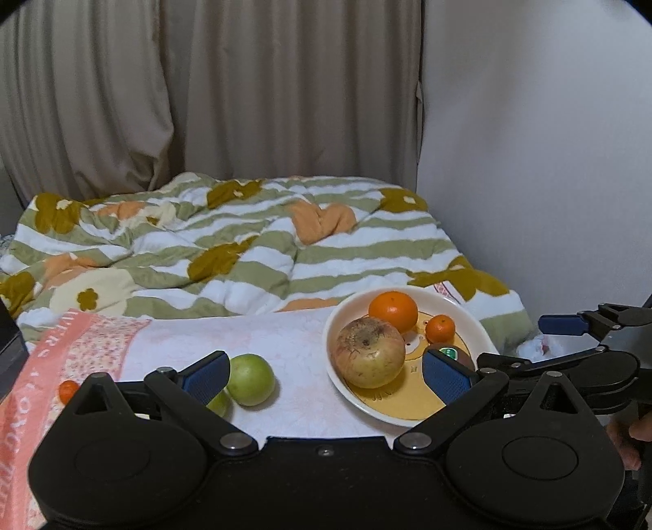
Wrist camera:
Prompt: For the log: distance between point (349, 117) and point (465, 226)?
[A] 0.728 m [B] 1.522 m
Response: [A] 0.728 m

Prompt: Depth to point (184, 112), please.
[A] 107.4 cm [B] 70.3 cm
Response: [A] 107.4 cm

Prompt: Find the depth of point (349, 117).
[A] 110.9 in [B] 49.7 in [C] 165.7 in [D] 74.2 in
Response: [B] 49.7 in

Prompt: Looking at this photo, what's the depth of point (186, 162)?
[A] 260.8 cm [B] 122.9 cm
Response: [B] 122.9 cm

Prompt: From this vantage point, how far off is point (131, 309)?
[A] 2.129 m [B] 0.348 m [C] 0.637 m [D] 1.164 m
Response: [C] 0.637 m

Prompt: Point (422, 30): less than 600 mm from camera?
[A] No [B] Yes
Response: [A] No

